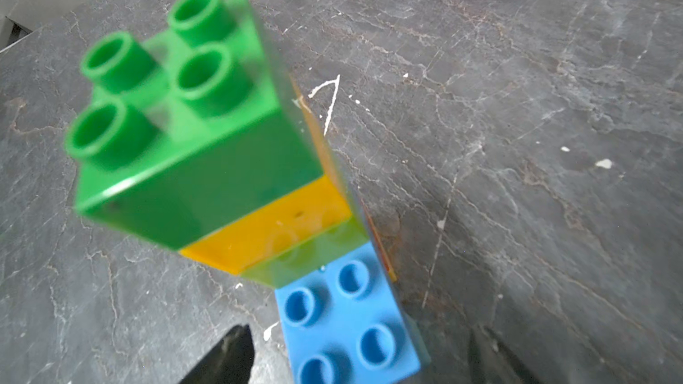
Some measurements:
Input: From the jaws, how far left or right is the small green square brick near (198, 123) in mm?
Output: Left by 28 mm
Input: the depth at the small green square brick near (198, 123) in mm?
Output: Approximately 50 mm
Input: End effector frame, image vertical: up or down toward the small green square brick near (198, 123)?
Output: Up
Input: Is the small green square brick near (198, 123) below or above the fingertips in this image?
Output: Above
